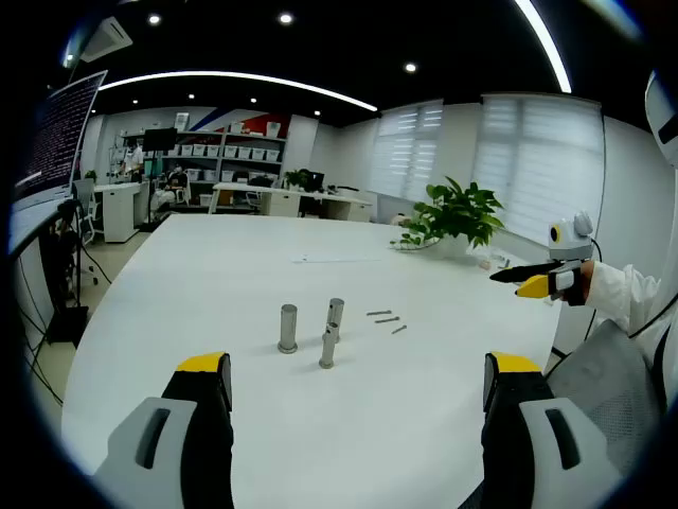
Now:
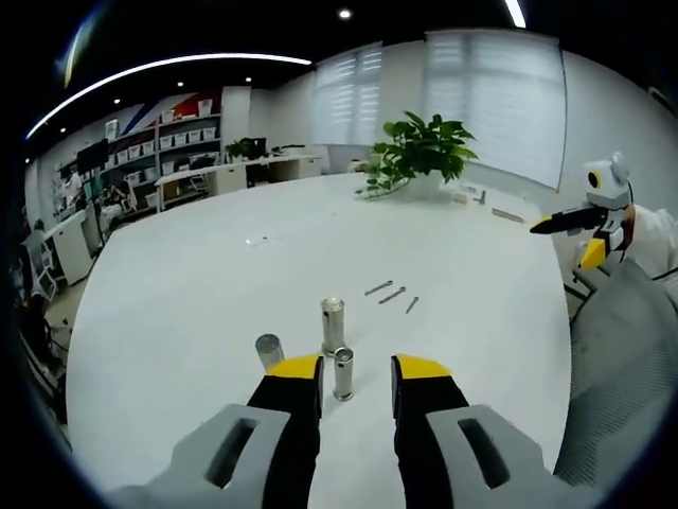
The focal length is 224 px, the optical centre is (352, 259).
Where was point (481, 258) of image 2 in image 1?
[477, 312]
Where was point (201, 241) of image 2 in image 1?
[253, 248]
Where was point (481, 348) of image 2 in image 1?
[442, 370]
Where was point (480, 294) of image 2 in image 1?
[461, 336]
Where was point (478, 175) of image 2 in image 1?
[514, 245]
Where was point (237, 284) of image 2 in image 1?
[275, 284]
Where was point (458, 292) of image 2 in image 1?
[441, 330]
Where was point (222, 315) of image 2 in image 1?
[259, 299]
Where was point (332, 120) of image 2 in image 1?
[388, 170]
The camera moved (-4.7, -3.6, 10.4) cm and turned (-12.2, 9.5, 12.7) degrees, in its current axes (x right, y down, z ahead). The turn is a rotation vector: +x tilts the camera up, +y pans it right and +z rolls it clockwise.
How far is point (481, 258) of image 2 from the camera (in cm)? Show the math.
Same point in image 1: (477, 312)
Lens distortion: too large to triangulate
Estimated depth ~ 42.5 cm
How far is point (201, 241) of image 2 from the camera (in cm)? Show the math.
Same point in image 1: (253, 248)
Lens distortion: too large to triangulate
Estimated depth ~ 43.3 cm
